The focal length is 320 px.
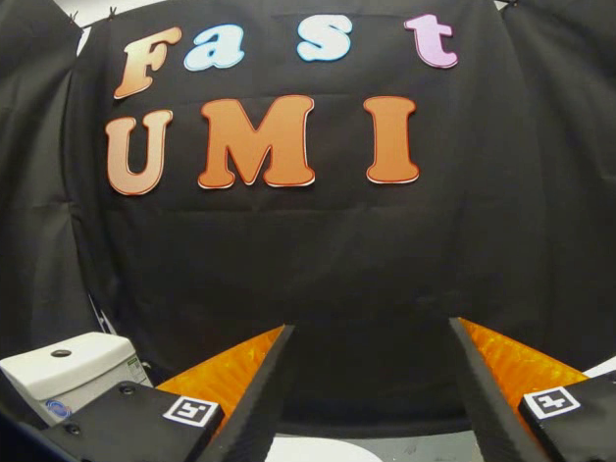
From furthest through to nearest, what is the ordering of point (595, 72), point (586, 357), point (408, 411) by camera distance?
point (408, 411)
point (586, 357)
point (595, 72)

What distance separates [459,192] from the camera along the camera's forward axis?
98.7 cm

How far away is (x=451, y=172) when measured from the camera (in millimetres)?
990

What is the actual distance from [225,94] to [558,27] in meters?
1.383

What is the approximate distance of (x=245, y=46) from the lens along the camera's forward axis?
107.0cm

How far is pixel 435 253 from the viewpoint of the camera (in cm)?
99.5

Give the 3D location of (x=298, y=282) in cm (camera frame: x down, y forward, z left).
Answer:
(19.1, 104.4, 3.4)

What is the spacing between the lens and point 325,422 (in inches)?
43.98

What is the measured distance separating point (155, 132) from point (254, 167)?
459 mm

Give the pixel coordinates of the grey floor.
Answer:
(426, 461)

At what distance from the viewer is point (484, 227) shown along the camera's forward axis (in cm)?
97.3

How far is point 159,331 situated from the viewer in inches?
46.03

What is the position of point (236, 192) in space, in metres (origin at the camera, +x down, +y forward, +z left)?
(-0.141, 1.053, 0.241)

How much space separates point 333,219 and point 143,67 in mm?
1141

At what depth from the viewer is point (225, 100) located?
106.1cm

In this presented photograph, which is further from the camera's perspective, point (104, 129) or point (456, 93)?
point (104, 129)

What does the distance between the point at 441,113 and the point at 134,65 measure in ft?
4.453
